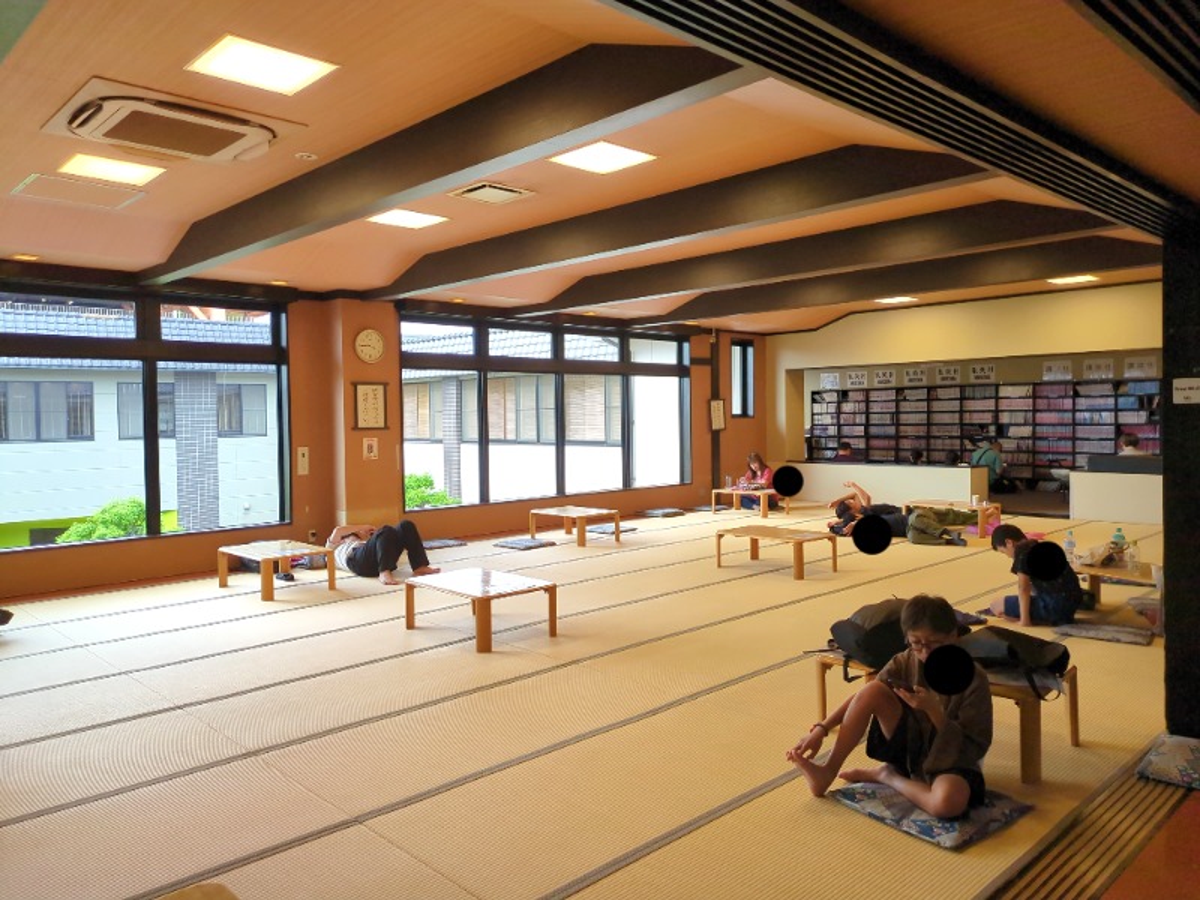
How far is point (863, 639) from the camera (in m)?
3.232
